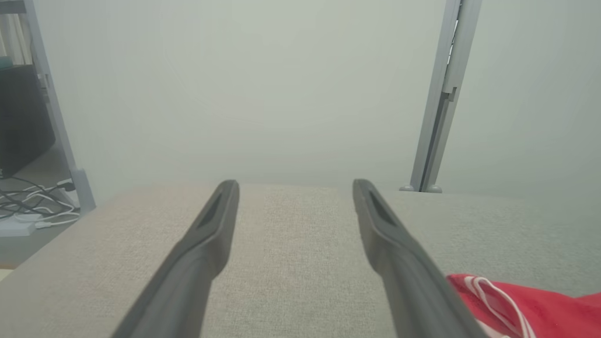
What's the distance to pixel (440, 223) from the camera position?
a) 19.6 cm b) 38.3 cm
b

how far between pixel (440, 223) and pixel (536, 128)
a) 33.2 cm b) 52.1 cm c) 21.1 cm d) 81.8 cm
b

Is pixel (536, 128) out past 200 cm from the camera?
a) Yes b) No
b

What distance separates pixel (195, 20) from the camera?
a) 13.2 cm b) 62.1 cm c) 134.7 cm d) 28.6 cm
b

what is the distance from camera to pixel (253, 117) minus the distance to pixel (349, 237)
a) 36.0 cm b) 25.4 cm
a

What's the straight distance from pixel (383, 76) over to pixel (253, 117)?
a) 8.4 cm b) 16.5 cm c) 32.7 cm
c

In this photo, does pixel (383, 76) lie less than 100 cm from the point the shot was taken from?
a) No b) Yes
b

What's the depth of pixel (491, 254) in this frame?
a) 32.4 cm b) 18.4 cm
a

